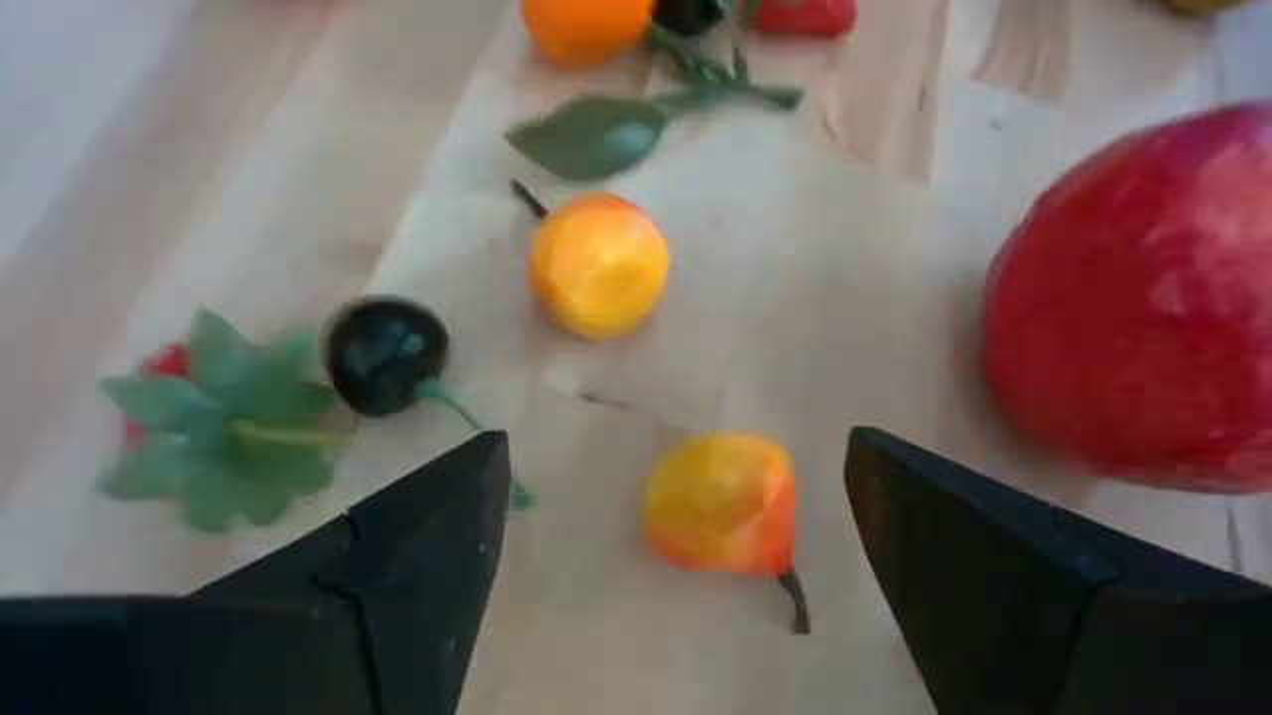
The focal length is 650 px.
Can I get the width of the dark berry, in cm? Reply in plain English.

Looks like 2.4 centimeters.

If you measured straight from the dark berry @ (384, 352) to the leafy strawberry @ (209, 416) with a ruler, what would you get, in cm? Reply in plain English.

It's about 3.1 centimeters.

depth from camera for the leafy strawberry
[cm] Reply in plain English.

Maybe 11.1 centimeters.

